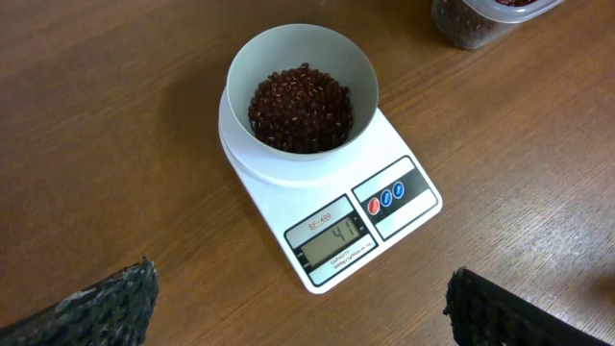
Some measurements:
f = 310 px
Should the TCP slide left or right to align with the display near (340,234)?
Right
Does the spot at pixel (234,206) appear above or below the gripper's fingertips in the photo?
Above
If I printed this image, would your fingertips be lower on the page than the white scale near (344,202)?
Yes
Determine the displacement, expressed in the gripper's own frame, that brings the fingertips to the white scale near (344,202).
34mm right, 76mm down, 173mm forward
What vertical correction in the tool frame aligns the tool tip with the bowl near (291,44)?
53mm up
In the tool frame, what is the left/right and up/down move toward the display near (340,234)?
30mm right, 99mm down
